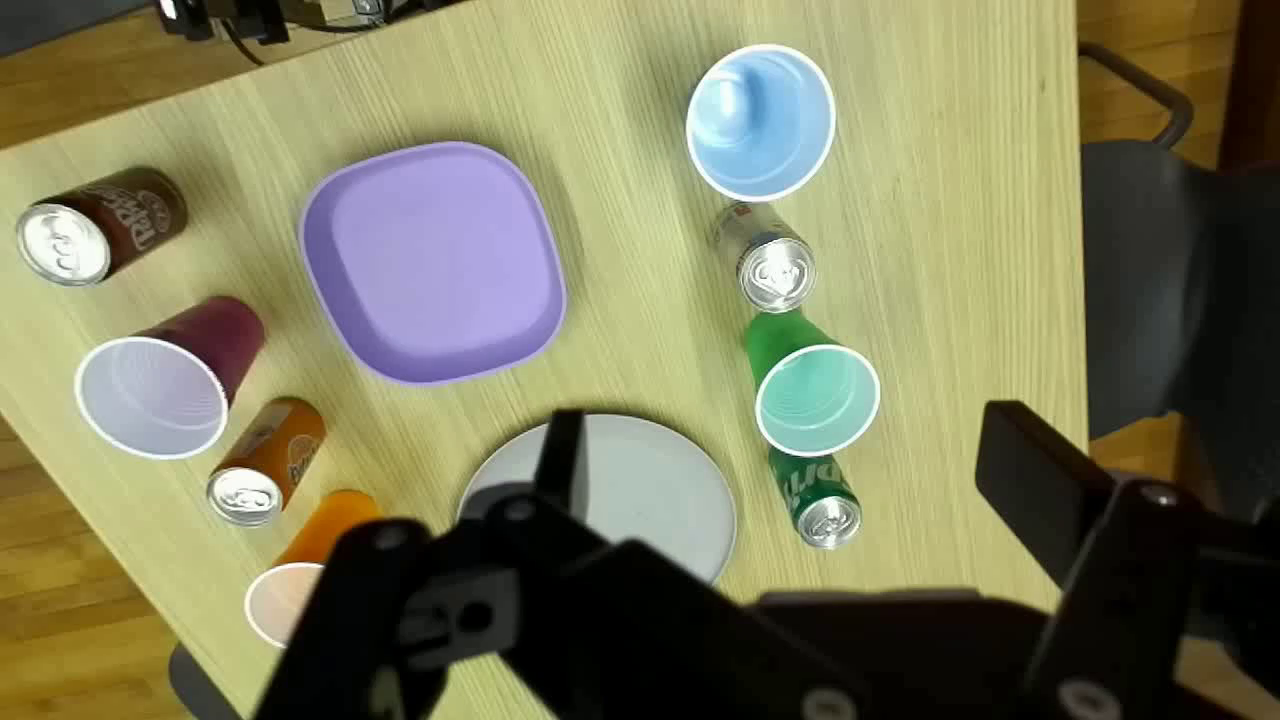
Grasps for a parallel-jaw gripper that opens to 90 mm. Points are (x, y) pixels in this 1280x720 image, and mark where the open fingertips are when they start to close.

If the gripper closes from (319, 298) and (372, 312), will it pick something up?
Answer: No

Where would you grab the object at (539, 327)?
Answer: [[323, 314], [372, 303]]

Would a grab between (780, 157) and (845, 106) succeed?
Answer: No

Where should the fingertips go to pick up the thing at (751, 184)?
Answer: [[661, 149], [719, 138]]

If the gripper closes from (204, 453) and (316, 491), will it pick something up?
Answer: Yes

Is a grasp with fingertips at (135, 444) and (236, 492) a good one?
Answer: No

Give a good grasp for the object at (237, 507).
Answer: [[212, 447], [308, 495]]

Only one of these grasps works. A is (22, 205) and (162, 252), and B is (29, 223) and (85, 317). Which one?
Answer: A

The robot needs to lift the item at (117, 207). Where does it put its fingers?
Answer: [[52, 177], [132, 282]]

